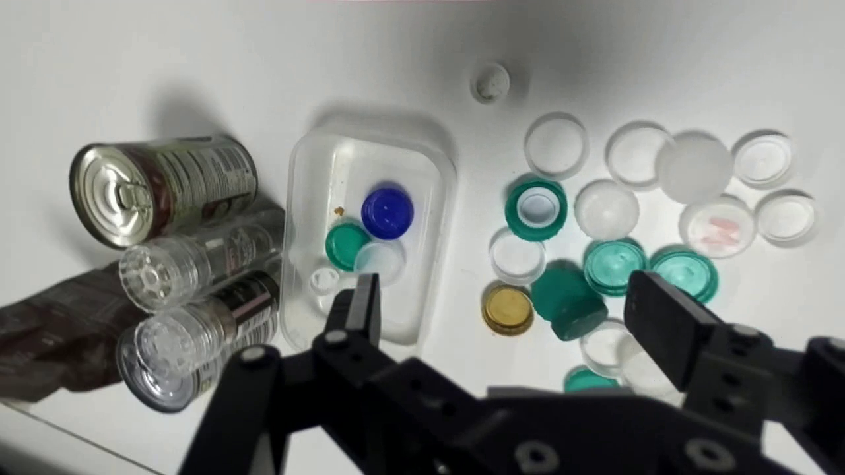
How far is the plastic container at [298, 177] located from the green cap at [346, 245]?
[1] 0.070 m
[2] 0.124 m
1

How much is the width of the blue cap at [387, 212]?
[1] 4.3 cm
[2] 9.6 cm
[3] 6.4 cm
1

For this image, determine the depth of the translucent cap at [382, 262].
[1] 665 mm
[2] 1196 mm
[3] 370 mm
3

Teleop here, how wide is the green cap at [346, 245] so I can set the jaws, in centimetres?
2.8 cm

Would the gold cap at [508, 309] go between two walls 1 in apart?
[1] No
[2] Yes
1

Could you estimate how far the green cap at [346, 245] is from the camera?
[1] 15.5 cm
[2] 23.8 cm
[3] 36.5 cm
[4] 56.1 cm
3

